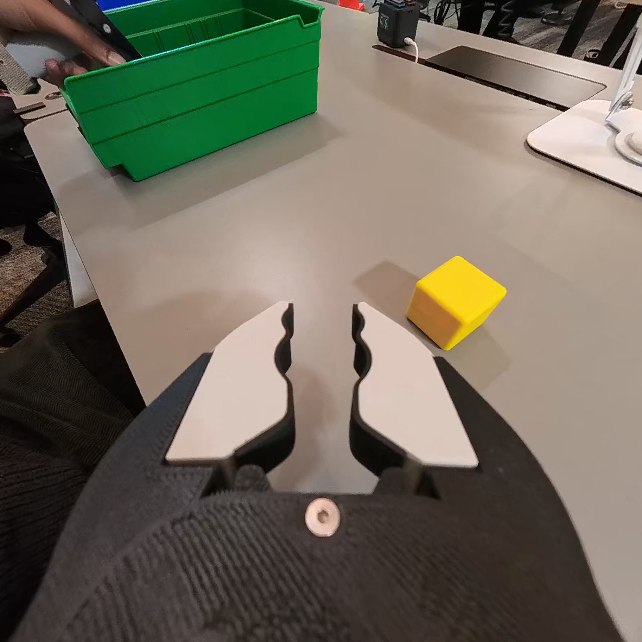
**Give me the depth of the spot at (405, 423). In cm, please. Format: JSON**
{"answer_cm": 7.2}

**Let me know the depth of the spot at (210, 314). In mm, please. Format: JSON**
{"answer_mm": 233}

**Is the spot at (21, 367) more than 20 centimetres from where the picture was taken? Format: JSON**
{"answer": true}

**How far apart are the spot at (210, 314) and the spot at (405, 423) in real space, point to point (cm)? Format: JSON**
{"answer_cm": 19.9}

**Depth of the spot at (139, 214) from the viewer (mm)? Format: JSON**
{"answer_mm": 308}

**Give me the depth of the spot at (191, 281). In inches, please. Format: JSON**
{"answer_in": 10.0}

